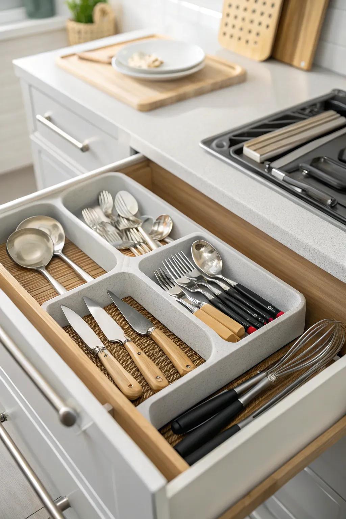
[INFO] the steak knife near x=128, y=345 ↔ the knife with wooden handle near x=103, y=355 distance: 4.6 cm.
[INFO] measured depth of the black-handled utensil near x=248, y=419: 103.5 cm.
